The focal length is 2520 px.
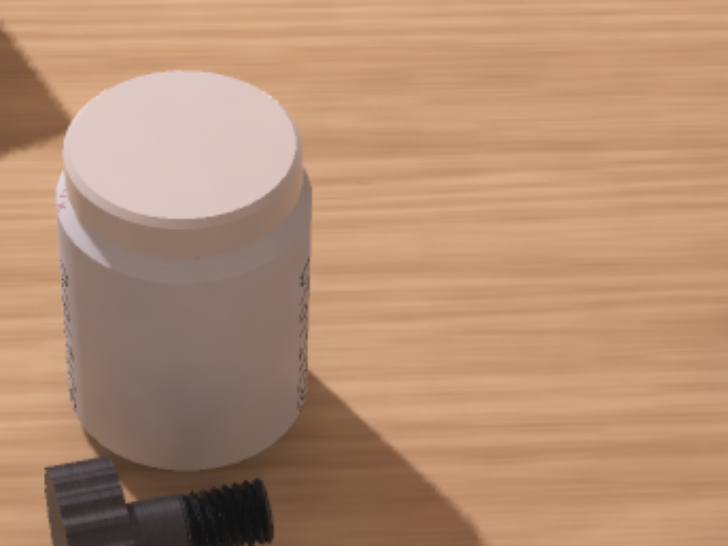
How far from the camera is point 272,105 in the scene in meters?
0.736

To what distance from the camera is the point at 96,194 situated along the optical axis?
0.705m

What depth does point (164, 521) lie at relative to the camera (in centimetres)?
71.4

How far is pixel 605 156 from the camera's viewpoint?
885 millimetres

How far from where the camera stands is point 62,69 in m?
0.909

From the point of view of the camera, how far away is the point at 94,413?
76.3cm

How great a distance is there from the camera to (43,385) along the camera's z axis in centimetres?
79.5

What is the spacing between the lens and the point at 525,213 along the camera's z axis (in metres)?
0.862

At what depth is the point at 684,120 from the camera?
2.954 feet
